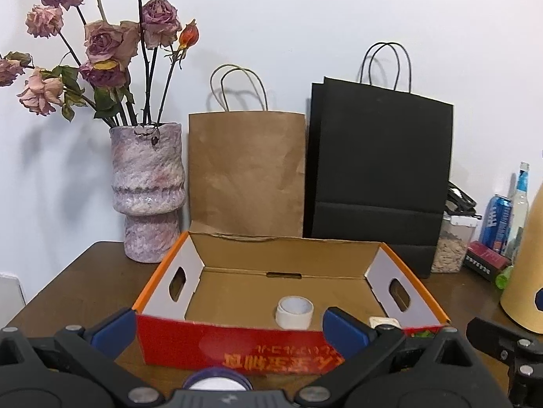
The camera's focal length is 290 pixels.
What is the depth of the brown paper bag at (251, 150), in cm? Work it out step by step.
Physical span ≈ 20.8 cm
Edge pixels: (188, 149), (304, 151)
Span in pixels = √((304 − 188)² + (151 − 149)²) = 116 px
Depth = focal length × physical span / span in pixels = 290 × 20.8 / 116 = 52.0 cm
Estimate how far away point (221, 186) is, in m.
0.510
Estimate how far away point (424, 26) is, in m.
0.397
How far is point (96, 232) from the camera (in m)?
0.637
